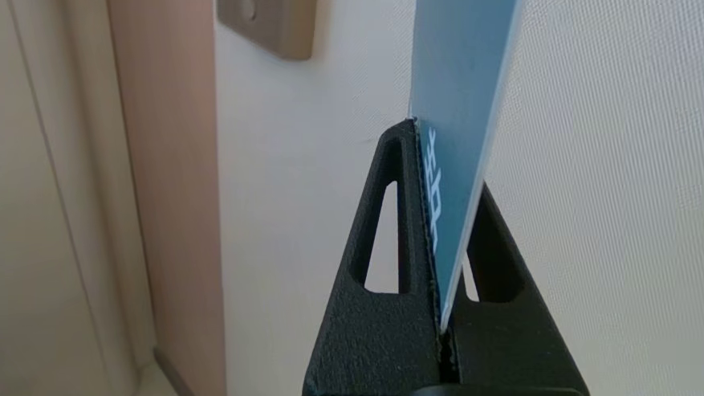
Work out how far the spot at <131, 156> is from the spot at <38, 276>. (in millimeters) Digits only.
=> 205
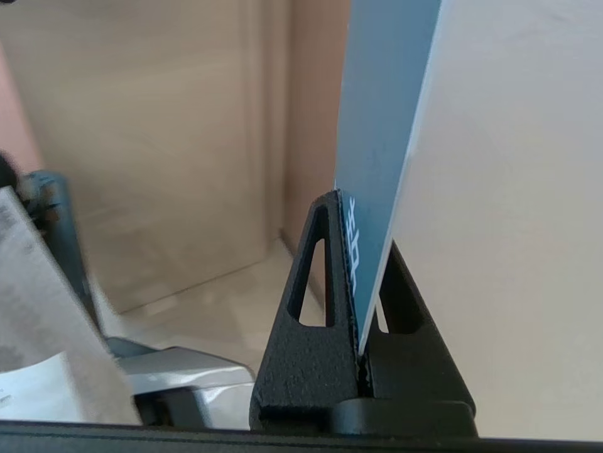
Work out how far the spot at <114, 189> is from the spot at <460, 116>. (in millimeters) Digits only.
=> 622
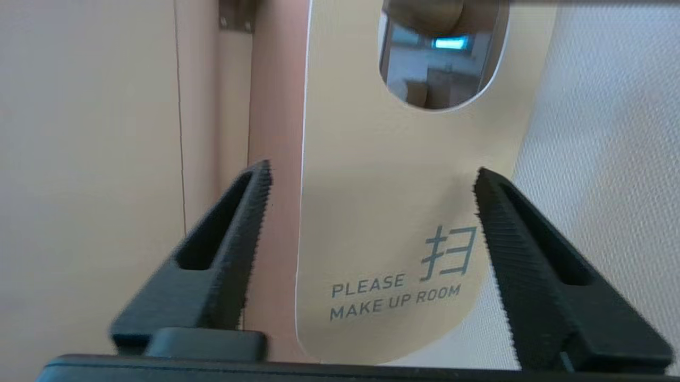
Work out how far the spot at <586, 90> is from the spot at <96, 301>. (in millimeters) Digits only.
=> 601
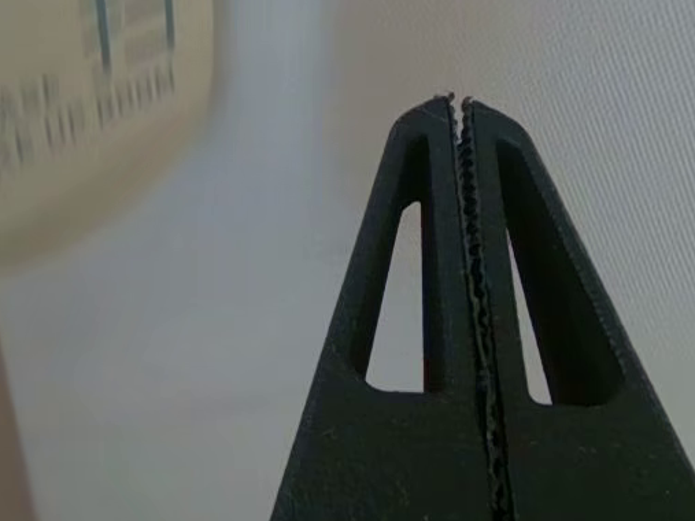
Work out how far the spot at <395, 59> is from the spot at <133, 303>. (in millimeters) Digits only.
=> 166
